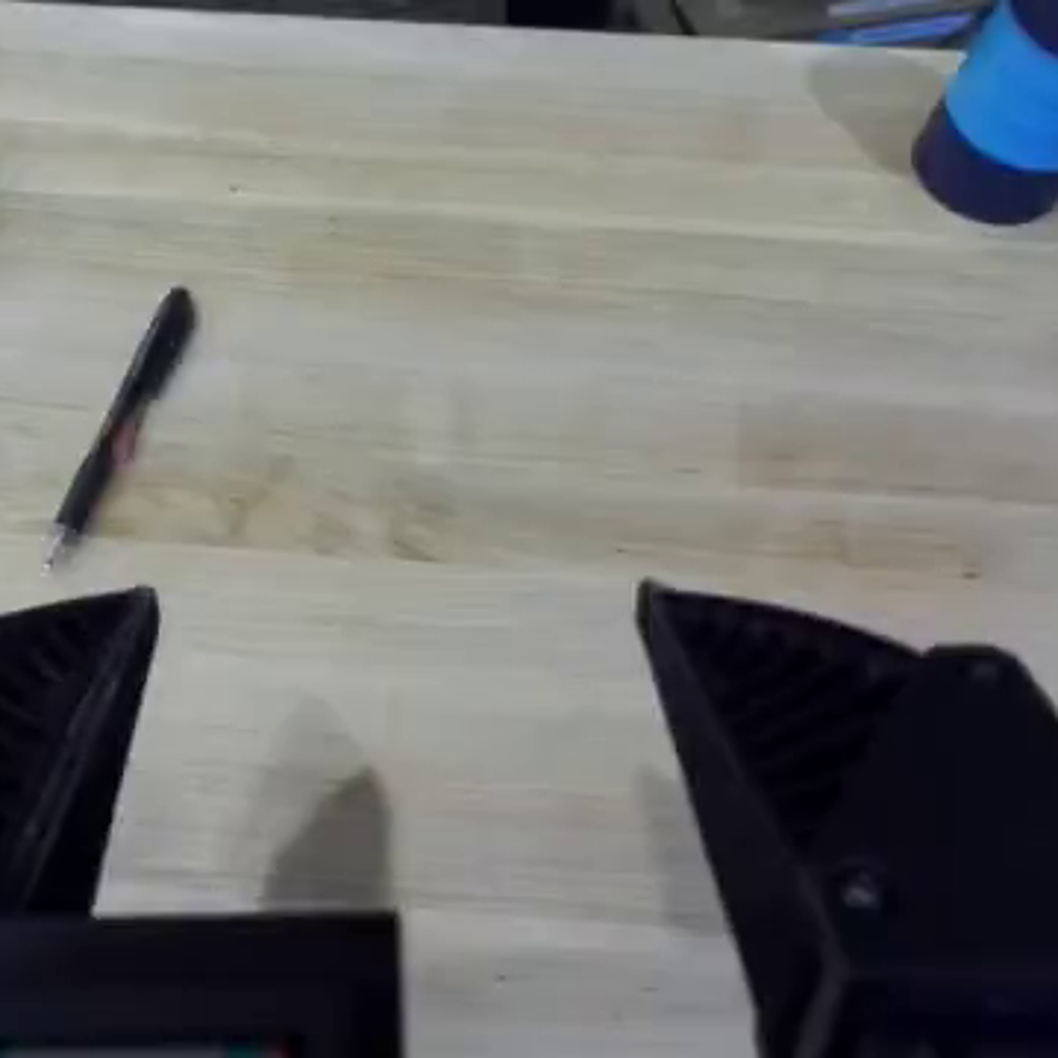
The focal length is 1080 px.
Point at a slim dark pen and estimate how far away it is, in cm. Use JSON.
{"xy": [171, 327], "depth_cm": 49.0}
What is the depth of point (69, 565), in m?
0.450
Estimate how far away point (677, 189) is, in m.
0.535
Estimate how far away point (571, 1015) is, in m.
0.379
